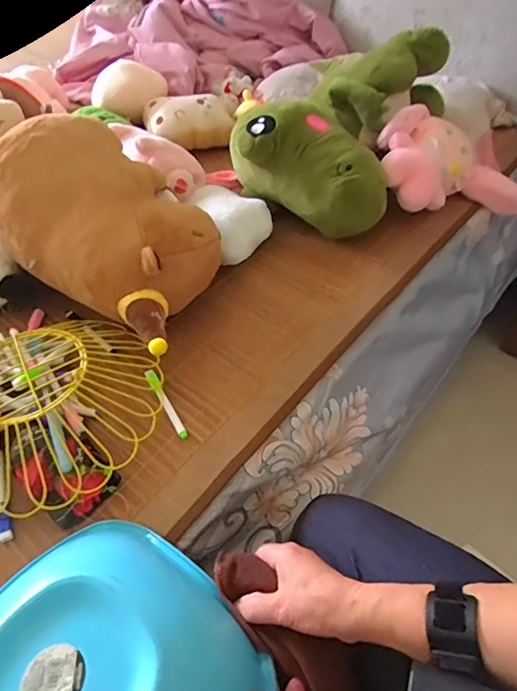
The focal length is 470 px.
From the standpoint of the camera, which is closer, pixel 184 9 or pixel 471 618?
pixel 471 618

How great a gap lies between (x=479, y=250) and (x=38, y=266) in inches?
30.08

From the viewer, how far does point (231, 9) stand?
3.854 ft

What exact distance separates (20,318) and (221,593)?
493mm

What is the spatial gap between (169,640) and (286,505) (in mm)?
283

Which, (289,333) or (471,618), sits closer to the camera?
(471,618)

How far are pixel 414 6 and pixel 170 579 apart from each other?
117.8 cm

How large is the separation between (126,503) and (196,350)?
223 mm

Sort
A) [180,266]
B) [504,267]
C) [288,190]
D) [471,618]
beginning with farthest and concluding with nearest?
[504,267]
[288,190]
[180,266]
[471,618]

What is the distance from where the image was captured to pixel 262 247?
0.786 meters

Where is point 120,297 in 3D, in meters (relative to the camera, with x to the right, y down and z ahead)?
(-0.175, -0.061, 0.600)

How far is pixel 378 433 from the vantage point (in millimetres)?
713

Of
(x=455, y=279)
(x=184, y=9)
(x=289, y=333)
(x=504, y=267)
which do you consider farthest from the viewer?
(x=184, y=9)

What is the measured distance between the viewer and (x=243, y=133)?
2.505 feet

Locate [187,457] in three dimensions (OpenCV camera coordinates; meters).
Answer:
(-0.083, 0.131, 0.553)

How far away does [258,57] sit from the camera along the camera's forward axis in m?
1.193

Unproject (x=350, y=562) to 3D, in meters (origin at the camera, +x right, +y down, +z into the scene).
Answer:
(0.092, 0.217, 0.474)

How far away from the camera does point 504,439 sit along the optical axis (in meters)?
1.483

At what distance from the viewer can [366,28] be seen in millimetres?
1134

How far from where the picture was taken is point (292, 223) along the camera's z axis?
0.802m

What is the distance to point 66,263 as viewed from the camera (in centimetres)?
60.4

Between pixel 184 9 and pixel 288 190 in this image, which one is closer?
pixel 288 190

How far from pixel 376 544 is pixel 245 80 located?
107.4 cm
